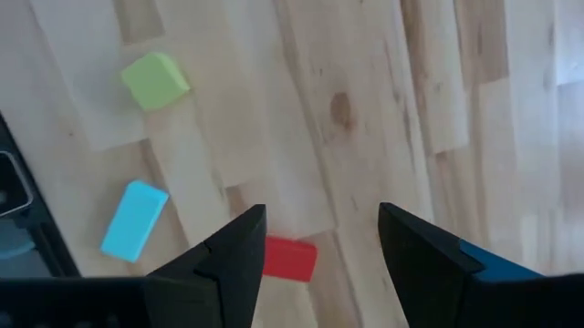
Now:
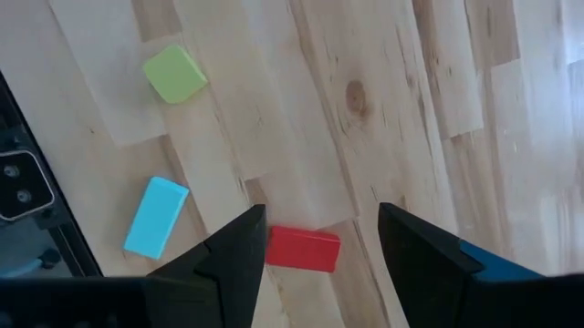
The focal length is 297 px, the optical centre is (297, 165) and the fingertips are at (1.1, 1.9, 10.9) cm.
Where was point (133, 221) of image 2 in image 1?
[111, 224]
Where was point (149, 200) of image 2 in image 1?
[127, 204]
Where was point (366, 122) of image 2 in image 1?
[350, 135]
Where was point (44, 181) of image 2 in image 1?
[20, 182]
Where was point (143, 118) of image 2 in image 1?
[123, 123]
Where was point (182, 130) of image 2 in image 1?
[162, 135]
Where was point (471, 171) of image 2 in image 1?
[454, 188]
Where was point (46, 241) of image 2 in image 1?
[25, 241]
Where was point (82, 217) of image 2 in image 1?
[61, 219]
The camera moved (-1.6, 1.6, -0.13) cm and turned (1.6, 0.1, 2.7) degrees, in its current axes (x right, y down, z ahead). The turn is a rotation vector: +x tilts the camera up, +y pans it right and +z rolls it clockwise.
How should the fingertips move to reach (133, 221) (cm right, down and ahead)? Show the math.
Same point in image 1: (111, 224)
Lens distortion: small
Corrected for the turn = (111, 224) rotated by (-1.6, -0.1, -2.7) degrees = (112, 242)
Parallax in x = 112 − 133 = -21 px
Pixels from centre = 112 − 297 = -185 px
Depth = (focal length × move right − pixels from centre × move ahead) / parallax = (297 × (-1.6) − (-185) × (-0.13)) / (-21) = (-475.2 − 24.05) / (-21) = -499.25 / (-21) = 23.8 cm
Right of the camera ≈ -13.3 cm
Down from the camera ≈ 4.6 cm
Offset = (right, down, depth) − fingertips = (-13.3, 4.6, 23.8) − (1.1, 1.9, 10.9) = (-14.4, 2.7, 12.9) cm
Would closing now pinch that exact spot? no
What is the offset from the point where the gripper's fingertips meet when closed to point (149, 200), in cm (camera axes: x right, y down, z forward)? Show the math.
Same point in image 1: (127, 204)
Lens distortion: small
Corrected for the turn = (127, 204) rotated by (-1.6, -0.1, -2.7) degrees = (128, 221)
Parallax in x = 128 − 149 = -21 px
Pixels from centre = 128 − 297 = -169 px
Depth = (focal length × move right − pixels from centre × move ahead) / parallax = (297 × (-1.6) − (-169) × (-0.13)) / (-21) = (-475.2 − 21.97) / (-21) = -497.17 / (-21) = 23.7 cm
Right of the camera ≈ -12.0 cm
Down from the camera ≈ 2.9 cm
Offset = (right, down, depth) − fingertips = (-12.0, 2.9, 23.7) − (1.1, 1.9, 10.9) = (-13.1, 1.0, 12.8) cm
Would closing now pinch that exact spot? no
